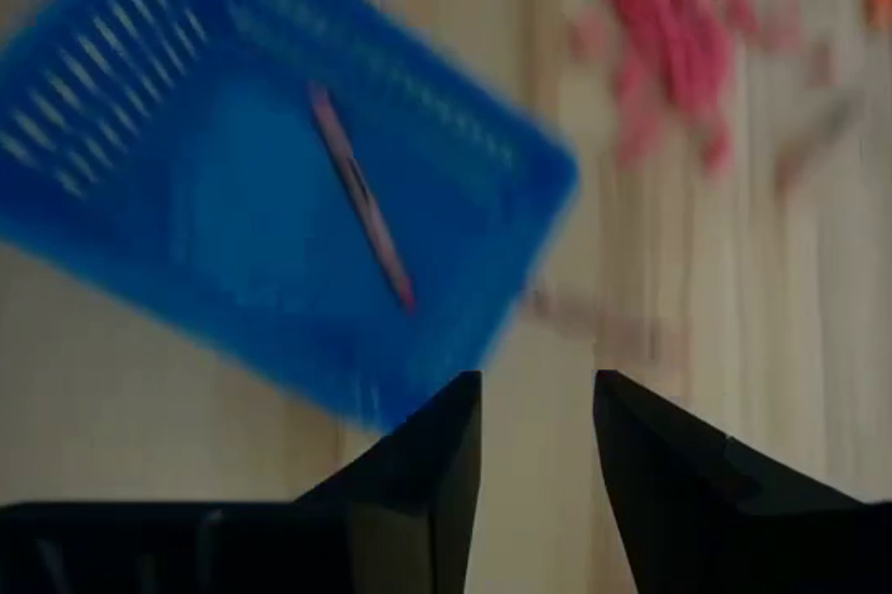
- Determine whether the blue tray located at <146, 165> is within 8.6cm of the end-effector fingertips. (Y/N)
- N
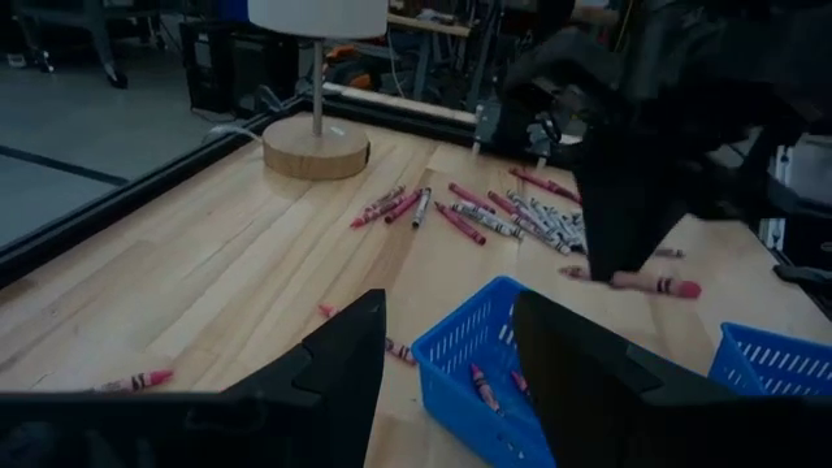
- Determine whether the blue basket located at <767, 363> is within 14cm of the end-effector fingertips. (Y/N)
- N
